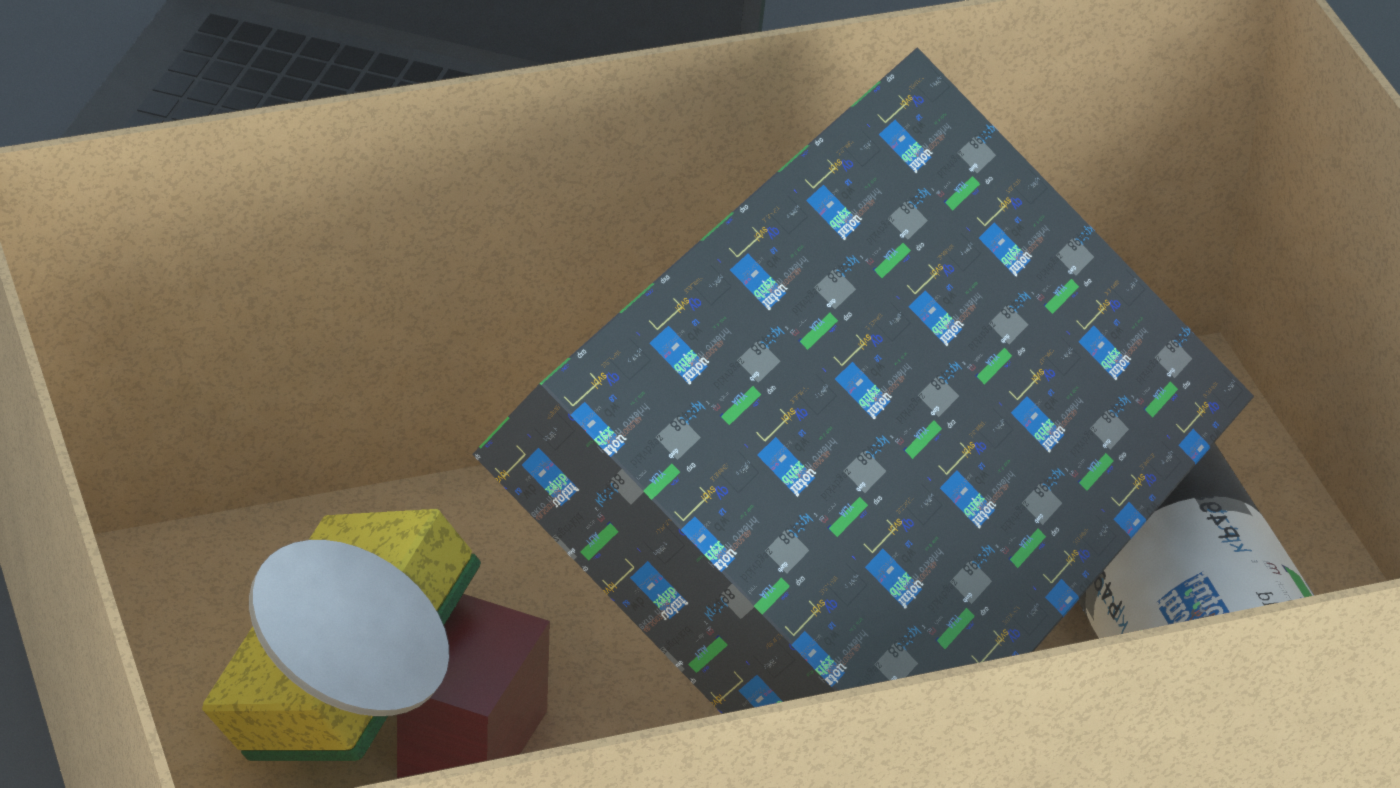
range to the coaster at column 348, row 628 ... 161 centimetres
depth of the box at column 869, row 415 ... 157 centimetres
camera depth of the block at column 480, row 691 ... 166 centimetres
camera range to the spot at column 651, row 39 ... 204 centimetres
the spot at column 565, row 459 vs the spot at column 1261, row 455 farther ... the spot at column 1261, row 455
